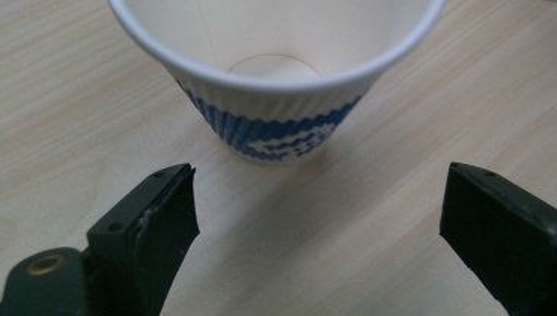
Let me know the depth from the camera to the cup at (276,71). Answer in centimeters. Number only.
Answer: 16.7
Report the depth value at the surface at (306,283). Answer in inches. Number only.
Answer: 5.5
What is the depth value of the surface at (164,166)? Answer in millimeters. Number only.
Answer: 153
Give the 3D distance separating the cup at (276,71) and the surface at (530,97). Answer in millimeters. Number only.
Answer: 136
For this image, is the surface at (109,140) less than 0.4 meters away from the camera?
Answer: Yes.
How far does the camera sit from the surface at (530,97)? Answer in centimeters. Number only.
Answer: 17.0
